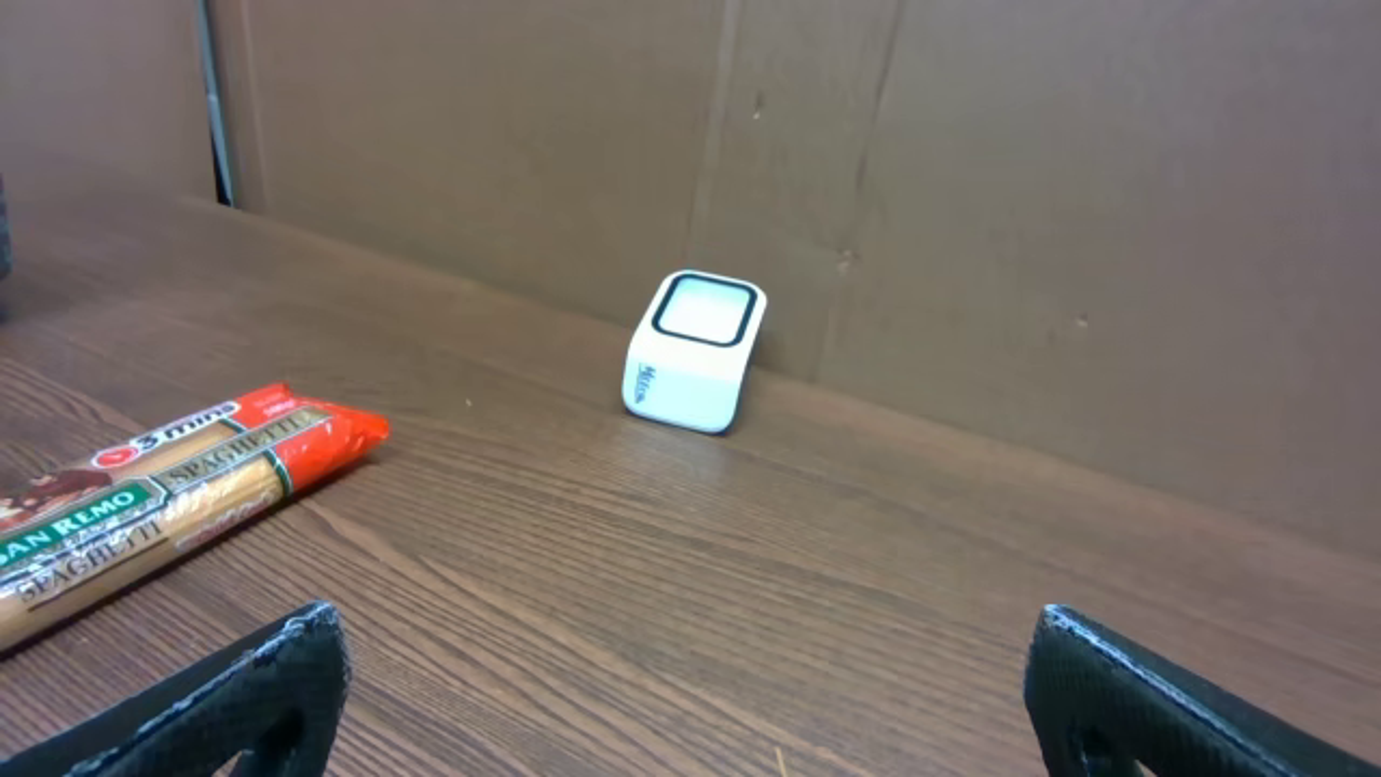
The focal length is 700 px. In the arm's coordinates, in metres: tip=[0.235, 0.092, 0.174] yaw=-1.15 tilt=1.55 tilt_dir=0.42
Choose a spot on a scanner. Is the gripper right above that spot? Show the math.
Scanner: at (695, 350)
Going straight down, the gripper lands: below the image
Error right in the image ≈ 0.021 m
Error up in the image ≈ 0.410 m
Image right, in the arm's axes = (cos(yaw), sin(yaw)) = (cos(-1.15), sin(-1.15)) = (0.408, -0.913)
Image up, in the arm's axes = (-sin(yaw), cos(yaw)) = (0.913, 0.408)
Move = error right * image right + error up * image up = 0.021 * (0.408, -0.913) + 0.410 * (0.913, 0.408) = (0.383, 0.148) m
Goal = tip + move = (0.235, 0.092) + (0.383, 0.148) = (0.618, 0.240) m
Length of the move = sqrt(0.383^2 + 0.148^2) = 0.411 m
Lined up (within 0.02 m)? 0.411 >= 0.02, so no
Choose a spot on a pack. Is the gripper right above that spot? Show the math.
Pack: at (152, 508)
Going straight down, the gripper lands: below the image
Error right in the image ≈ -0.235 m
Error up in the image ≈ 0.198 m
Image right, in the arm's axes = (cos(yaw), sin(yaw)) = (cos(-1.15), sin(-1.15)) = (0.408, -0.913)
Image up, in the arm's axes = (-sin(yaw), cos(yaw)) = (0.913, 0.408)
Move = error right * image right + error up * image up = -0.235 * (0.408, -0.913) + 0.198 * (0.913, 0.408) = (0.085, 0.295) m
Goal = tip + move = (0.235, 0.092) + (0.085, 0.295) = (0.320, 0.387) m
Length of the move = sqrt(0.085^2 + 0.295^2) = 0.307 m
Lined up (within 0.02 m)? 0.307 >= 0.02, so no
